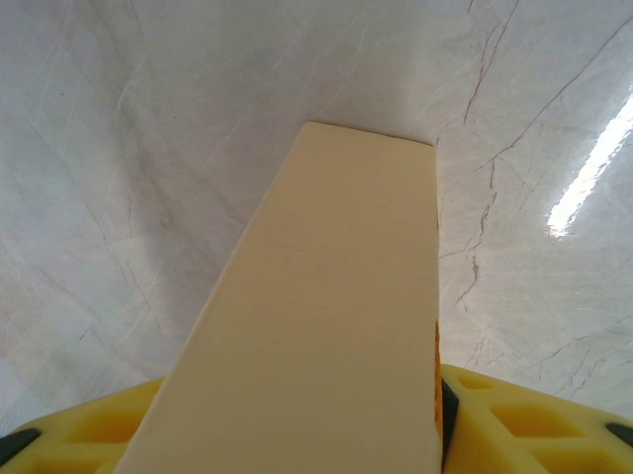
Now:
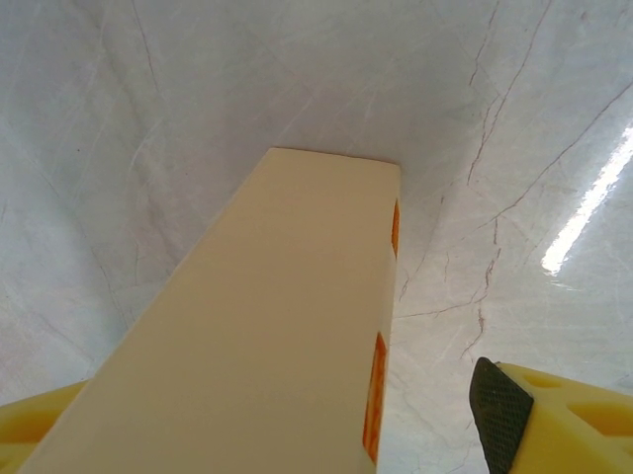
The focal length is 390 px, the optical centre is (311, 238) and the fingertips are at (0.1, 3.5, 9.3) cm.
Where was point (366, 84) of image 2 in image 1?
[358, 15]
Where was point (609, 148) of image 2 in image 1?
[614, 81]
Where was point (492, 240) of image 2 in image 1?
[488, 184]
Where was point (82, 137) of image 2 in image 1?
[65, 80]
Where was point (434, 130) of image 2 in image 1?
[430, 65]
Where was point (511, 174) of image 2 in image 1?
[510, 112]
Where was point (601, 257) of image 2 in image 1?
[599, 200]
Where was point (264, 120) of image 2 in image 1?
[252, 57]
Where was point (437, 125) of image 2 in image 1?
[433, 59]
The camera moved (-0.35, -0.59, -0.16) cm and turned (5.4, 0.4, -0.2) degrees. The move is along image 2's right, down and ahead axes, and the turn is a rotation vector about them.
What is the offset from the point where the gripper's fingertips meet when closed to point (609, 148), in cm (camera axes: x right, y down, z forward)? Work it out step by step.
Same point in image 1: (614, 81)
Lens distortion: small
Without the rotation = (614, 81) rotated by (-5.4, -0.4, 0.2) degrees = (600, 124)
Shift in y = 124 - 148 = -24 px
Pixels from centre = 124 - 238 = -114 px
Depth = (focal length * move down - pixels from centre * move ahead) / shift = (390 * (-0.59) - (-114) * (-0.16)) / (-24) = (-230.1 - 18.24) / (-24) = -248.34 / (-24) = 10.3 cm
Right of the camera = (x - centre x) * depth / focal length = (609 - 311) * 10.3 / 390 = 7.9 cm
Down from the camera = (y - centre y) * depth / focal length = (148 - 238) * 10.3 / 390 = -2.4 cm
Offset = (right, down, depth) - fingertips = (7.9, -2.4, 10.3) - (0.1, 3.5, 9.3) = (7.8, -5.9, 1.0) cm
Between the fingers? no
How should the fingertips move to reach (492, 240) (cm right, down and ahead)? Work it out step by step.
Same point in image 1: (488, 184)
Lens distortion: small
Without the rotation = (488, 184) rotated by (-5.4, -0.4, 0.2) degrees = (483, 222)
Shift in y = 222 - 240 = -18 px
Pixels from centre = 222 - 238 = -16 px
Depth = (focal length * move down - pixels from centre * move ahead) / shift = (390 * (-0.59) - (-16) * (-0.16)) / (-18) = (-230.1 - 2.56) / (-18) = -232.66 / (-18) = 12.9 cm
Right of the camera = (x - centre x) * depth / focal length = (492 - 311) * 12.9 / 390 = 6.0 cm
Down from the camera = (y - centre y) * depth / focal length = (240 - 238) * 12.9 / 390 = 0.1 cm
Offset = (right, down, depth) - fingertips = (6.0, 0.1, 12.9) - (0.1, 3.5, 9.3) = (5.9, -3.4, 3.6) cm
Between the fingers? no
